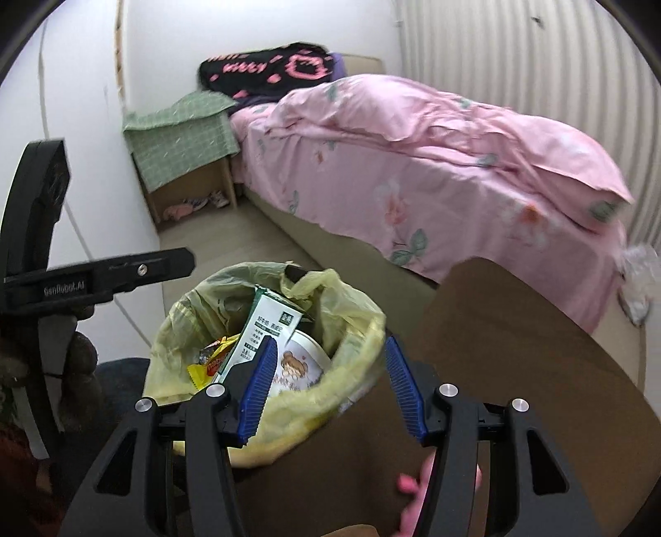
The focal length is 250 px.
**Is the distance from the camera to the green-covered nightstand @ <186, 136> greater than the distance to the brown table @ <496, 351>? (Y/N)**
Y

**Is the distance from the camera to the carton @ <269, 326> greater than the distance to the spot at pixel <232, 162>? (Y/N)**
N

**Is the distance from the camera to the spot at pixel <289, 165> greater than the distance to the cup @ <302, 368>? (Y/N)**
Y

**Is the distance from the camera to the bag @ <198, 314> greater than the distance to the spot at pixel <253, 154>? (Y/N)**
N

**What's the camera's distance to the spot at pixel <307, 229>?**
Around 97.7cm.

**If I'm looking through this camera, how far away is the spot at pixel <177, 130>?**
Estimated at 104.6cm.

